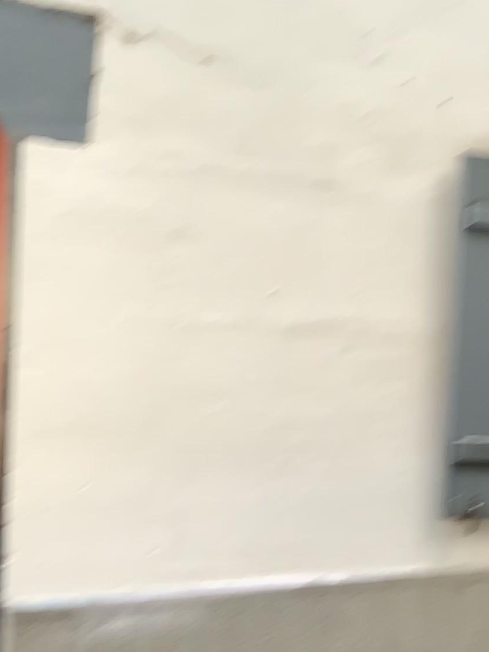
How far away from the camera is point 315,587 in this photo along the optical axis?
2935mm

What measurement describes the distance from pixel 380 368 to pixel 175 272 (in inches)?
30.6

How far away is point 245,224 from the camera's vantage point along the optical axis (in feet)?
9.38

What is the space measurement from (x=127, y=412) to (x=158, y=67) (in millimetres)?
1016

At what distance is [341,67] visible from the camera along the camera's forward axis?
298 cm

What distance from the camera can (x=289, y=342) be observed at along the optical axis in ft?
9.59

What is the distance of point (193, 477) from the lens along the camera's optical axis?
2.78m

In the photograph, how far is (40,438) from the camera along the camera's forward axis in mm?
2590

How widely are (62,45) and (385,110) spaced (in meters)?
1.07

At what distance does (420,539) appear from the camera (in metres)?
3.13

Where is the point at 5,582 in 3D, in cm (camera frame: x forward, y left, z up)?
(254, 65, -69)

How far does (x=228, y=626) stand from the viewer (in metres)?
2.81

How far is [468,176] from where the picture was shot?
10.2 feet

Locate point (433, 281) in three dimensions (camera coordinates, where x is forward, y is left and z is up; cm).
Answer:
(314, -64, 15)

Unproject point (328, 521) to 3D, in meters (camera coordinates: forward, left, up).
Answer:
(2.99, -0.27, -0.62)

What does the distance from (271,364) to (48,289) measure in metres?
0.73
